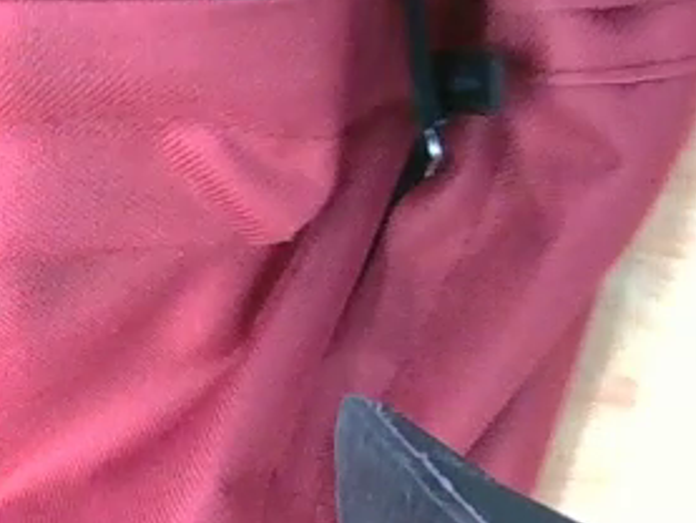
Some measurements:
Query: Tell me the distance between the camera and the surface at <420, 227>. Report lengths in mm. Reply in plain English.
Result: I'd say 223 millimeters.
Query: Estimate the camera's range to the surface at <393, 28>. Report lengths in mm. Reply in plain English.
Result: The depth is 204 millimeters.
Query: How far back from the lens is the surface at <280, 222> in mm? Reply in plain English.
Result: It's roughly 190 millimeters from the lens.
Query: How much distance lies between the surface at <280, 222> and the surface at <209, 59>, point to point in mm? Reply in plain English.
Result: Estimated: 31 millimeters.
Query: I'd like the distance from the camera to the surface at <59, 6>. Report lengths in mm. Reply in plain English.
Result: About 173 millimeters from the camera.
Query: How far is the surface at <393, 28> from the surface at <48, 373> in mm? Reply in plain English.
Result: Estimated: 90 millimeters.
